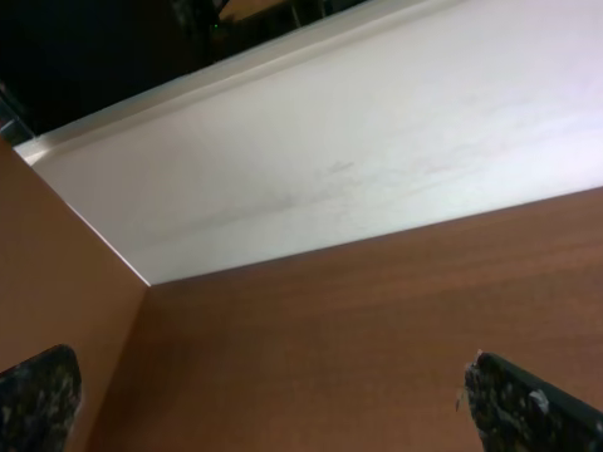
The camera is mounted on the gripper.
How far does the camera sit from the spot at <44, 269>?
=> 69 centimeters.
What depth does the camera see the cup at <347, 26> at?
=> Not in view.
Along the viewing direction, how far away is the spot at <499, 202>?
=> 72 centimeters.
